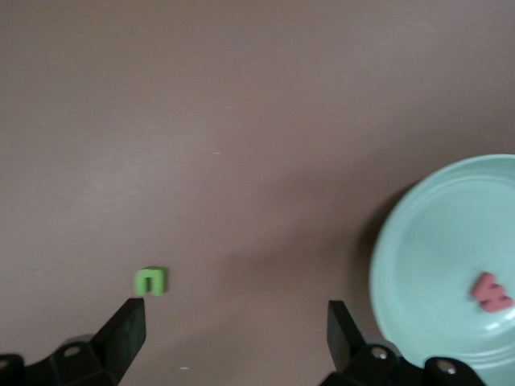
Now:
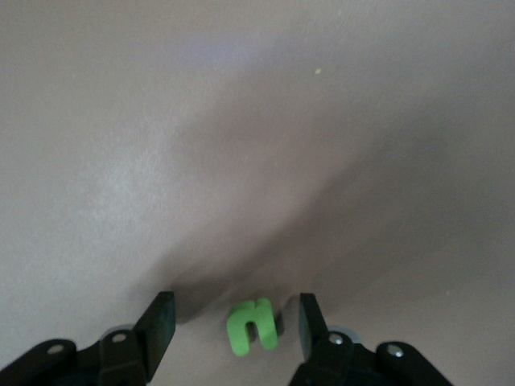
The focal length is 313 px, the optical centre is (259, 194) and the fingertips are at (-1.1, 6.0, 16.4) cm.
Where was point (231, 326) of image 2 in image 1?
[137, 277]
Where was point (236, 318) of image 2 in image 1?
[140, 274]
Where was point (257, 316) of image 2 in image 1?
[153, 274]
